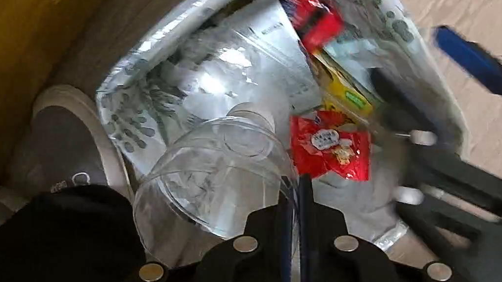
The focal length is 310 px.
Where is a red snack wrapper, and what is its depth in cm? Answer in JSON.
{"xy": [322, 148], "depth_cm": 33.3}
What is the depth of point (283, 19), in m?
0.28
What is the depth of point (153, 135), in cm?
20.2
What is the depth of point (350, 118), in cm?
34.2
